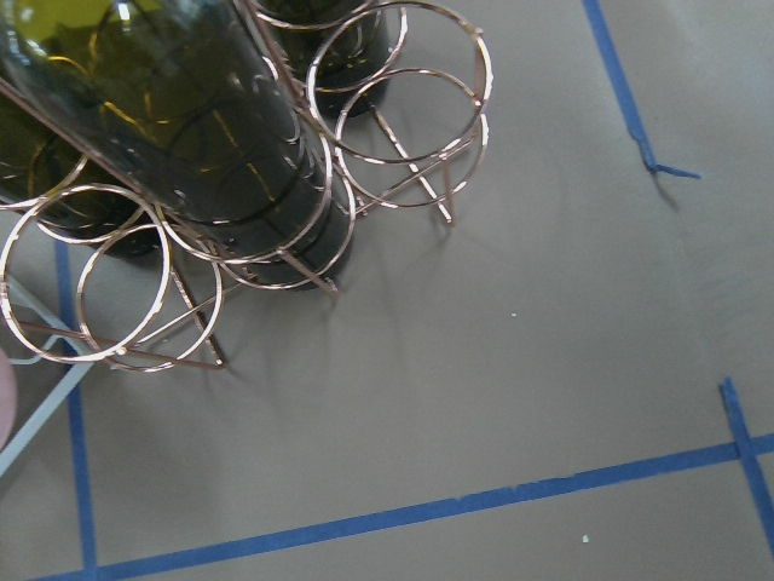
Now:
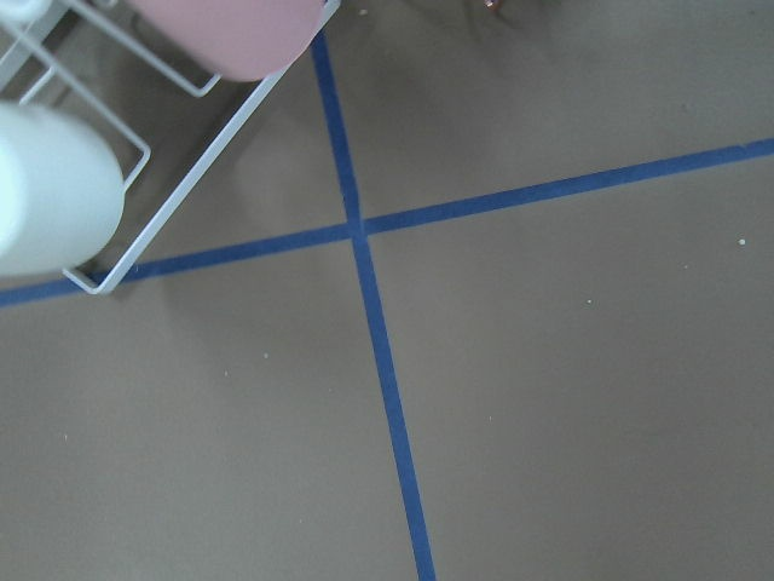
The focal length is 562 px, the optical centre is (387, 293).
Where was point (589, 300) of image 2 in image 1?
out of view
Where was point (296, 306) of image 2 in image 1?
out of view
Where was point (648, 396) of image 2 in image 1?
out of view
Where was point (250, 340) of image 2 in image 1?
out of view
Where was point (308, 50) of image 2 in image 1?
[65, 401]
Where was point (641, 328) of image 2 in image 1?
out of view
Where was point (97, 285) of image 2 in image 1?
out of view
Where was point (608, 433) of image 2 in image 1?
out of view
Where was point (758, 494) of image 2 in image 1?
out of view
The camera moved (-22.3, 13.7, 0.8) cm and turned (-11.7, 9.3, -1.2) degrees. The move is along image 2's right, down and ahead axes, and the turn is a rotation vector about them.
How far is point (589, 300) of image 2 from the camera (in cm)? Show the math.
In image 1: out of view, so can't triangulate
Depth by eye ~ 33.4 cm
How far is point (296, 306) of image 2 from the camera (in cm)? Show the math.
In image 1: out of view, so can't triangulate
Depth by eye ~ 32.9 cm
